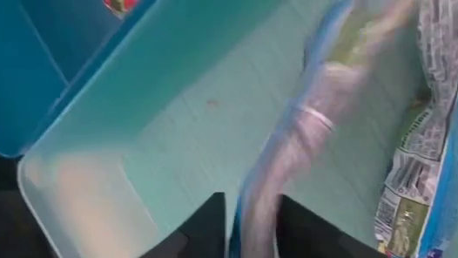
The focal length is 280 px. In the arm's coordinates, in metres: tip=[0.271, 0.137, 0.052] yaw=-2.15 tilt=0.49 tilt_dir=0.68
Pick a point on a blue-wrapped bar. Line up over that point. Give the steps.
Blue-wrapped bar: at (297, 157)
Going straight down, the gripper lands at: (253, 202)
Error right in the image: about 0.018 m
Error up in the image: about 0.021 m
Image right, in the arm's axes = (cos(yaw), sin(yaw)) = (cos(-2.15), sin(-2.15)) = (-0.547, -0.837)
Image up, in the arm's axes = (-sin(yaw), cos(yaw)) = (0.837, -0.547)
Move = error right * image right + error up * image up = 0.018 * (-0.547, -0.837) + 0.021 * (0.837, -0.547) = (0.008, -0.027) m
Goal = tip + move = (0.271, 0.137) + (0.008, -0.027) = (0.279, 0.110) m
Distance to move = sqrt(0.008^2 + (-0.027)^2) = 0.028 m
Lined up to begin with (within 0.02 m)? 0.028 >= 0.02, so no
